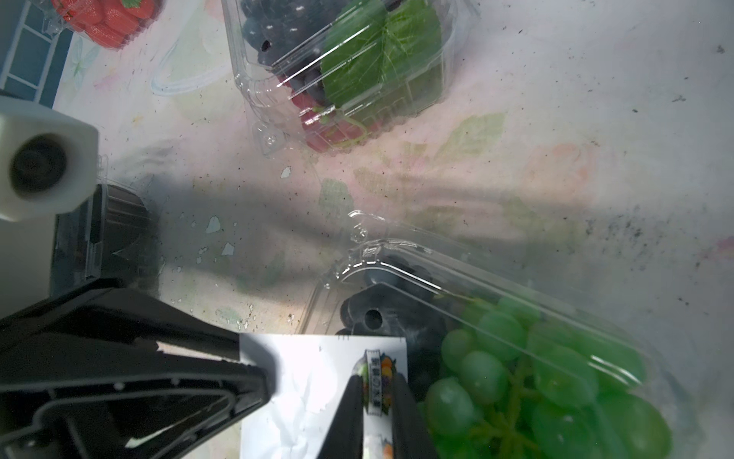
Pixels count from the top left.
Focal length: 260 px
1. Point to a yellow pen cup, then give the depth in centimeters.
not in frame
2. Find any purple-grape box and give the pixel.
<349, 59>
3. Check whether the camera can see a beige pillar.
no
